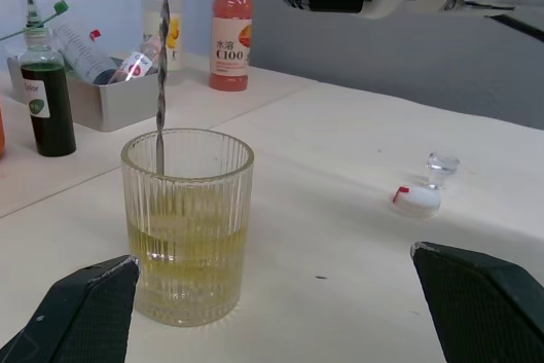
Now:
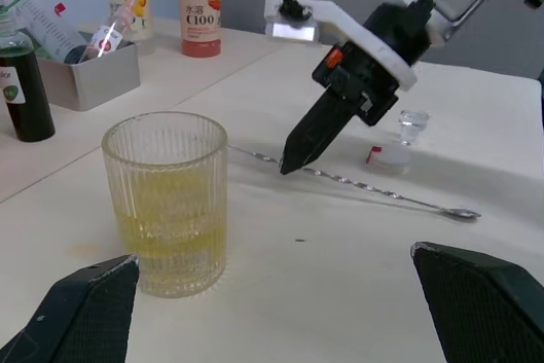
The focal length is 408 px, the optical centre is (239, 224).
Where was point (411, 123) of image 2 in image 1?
[440, 167]
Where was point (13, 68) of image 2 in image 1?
[42, 82]
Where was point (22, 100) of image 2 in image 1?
[46, 114]
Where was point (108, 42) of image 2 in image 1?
[138, 67]
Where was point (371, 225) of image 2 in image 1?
[398, 266]
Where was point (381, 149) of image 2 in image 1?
[408, 190]
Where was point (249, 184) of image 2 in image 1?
[269, 214]
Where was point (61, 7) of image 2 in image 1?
[96, 33]
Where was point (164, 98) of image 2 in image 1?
[187, 125]
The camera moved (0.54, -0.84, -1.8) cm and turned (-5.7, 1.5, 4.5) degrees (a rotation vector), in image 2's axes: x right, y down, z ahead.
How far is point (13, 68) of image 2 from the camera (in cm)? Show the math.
Match in image 1: (42, 82)
Lens distortion: small
With the camera's turn undone = (42, 82) rotated by (5.7, -1.5, -4.5) degrees = (8, 50)
Parallax in y = 50 - 68 = -18 px
Pixels from centre = 50 - 224 = -174 px
Depth = (focal length * move down - pixels from centre * move ahead) / parallax = (408 * (-0.84) - (-174) * (-1.8)) / (-18) = (-342.72 - 313.2) / (-18) = -655.92 / (-18) = 36.4 cm
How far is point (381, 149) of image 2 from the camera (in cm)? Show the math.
Match in image 1: (408, 190)
Lens distortion: small
With the camera's turn undone = (408, 190) rotated by (5.7, -1.5, -4.5) degrees = (393, 136)
Parallax in y = 136 - 149 = -13 px
Pixels from centre = 136 - 224 = -88 px
Depth = (focal length * move down - pixels from centre * move ahead) / parallax = (408 * (-0.84) - (-88) * (-1.8)) / (-13) = (-342.72 - 158.4) / (-13) = -501.12 / (-13) = 38.5 cm
